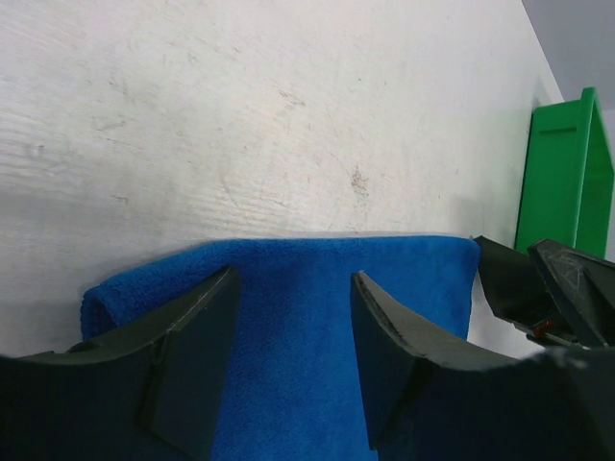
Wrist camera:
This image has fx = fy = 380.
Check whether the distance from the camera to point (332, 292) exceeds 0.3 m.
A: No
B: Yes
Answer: A
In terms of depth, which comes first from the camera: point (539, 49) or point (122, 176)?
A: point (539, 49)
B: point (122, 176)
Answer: B
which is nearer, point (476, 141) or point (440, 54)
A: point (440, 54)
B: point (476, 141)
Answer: A
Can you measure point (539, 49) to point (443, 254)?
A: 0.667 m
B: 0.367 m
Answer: B
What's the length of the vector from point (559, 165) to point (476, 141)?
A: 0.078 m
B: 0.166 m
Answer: B
